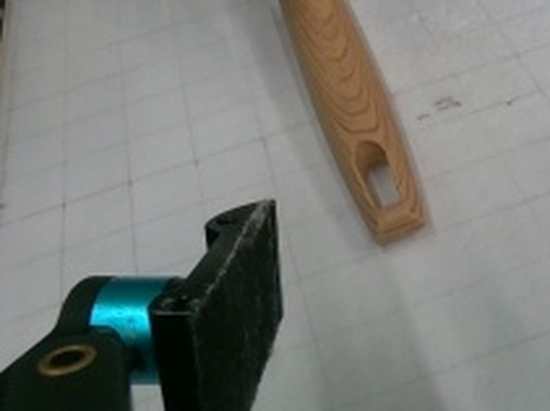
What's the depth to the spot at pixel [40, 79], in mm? 256
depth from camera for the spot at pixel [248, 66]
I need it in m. 0.226
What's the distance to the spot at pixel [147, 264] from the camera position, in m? 0.186
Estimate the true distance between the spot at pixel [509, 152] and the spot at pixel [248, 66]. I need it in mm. 107
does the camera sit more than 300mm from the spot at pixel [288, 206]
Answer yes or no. No.
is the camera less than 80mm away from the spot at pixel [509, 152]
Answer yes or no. No.
